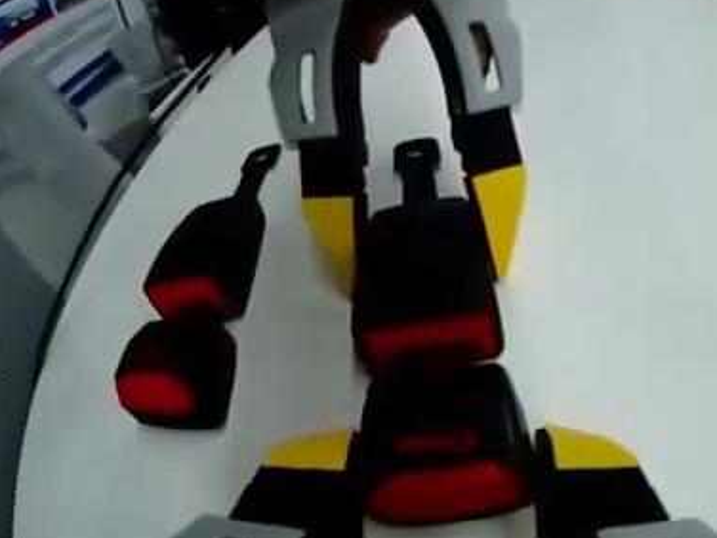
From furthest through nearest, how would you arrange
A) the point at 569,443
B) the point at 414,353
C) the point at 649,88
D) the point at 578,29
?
the point at 578,29 > the point at 649,88 > the point at 414,353 > the point at 569,443

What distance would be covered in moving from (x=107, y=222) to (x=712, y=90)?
546 mm

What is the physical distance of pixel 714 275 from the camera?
12.8cm

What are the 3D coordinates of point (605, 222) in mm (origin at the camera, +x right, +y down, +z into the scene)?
(118, -22, 167)

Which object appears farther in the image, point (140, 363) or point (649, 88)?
point (649, 88)

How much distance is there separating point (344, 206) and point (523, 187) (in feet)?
0.223

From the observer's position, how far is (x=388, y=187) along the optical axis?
224 millimetres

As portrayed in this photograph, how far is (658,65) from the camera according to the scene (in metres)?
0.267

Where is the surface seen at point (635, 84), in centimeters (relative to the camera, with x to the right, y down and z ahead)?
(22.2, -15.4, 24.8)

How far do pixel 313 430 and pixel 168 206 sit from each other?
0.219 m

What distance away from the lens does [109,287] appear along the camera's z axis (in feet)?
0.786

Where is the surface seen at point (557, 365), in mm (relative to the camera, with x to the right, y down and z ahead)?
(71, 36, 131)

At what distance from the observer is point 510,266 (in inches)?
6.54

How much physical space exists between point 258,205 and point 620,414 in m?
0.202

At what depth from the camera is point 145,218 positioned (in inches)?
11.20

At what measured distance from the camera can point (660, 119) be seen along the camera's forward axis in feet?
0.692

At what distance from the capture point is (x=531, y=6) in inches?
17.49

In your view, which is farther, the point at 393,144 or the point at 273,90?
the point at 393,144

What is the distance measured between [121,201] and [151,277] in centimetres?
19.9

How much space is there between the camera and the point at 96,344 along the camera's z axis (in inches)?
8.15

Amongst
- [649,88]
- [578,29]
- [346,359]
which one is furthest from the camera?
[578,29]

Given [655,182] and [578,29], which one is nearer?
[655,182]

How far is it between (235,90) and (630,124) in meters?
0.414
